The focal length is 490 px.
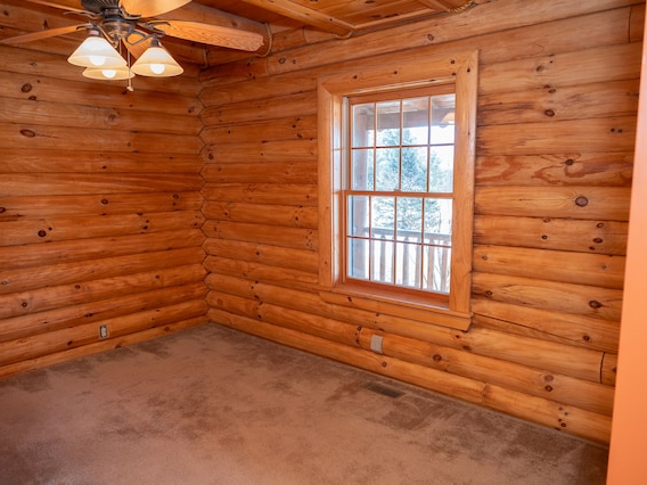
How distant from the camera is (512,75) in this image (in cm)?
303

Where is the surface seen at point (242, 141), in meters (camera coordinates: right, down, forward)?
(-0.79, -0.98, 4.74)

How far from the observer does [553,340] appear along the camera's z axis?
9.99ft

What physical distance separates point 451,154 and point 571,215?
939 millimetres

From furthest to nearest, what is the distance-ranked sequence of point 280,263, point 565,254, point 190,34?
point 280,263 > point 565,254 > point 190,34

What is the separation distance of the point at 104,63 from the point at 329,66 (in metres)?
2.13

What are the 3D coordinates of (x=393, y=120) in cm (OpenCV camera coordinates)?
(54, -94, 376)

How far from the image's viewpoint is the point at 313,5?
317cm

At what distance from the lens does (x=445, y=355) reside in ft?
11.6

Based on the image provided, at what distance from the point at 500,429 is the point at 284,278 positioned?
2.24 metres

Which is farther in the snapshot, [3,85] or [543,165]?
[3,85]

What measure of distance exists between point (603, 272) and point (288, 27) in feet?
10.1

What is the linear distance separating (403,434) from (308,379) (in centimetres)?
102

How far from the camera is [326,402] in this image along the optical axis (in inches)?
137

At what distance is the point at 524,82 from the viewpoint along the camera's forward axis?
2.99m

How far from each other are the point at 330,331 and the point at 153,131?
2.56m

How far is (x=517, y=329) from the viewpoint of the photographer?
125 inches

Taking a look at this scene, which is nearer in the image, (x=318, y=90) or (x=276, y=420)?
(x=276, y=420)

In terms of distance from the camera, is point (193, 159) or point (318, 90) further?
point (193, 159)

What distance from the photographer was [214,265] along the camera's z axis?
5.20 meters

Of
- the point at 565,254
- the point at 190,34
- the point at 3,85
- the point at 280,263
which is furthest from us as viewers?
the point at 280,263

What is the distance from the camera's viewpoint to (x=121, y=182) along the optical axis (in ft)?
14.6

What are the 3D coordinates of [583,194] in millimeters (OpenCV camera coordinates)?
(1490, -277, 2835)
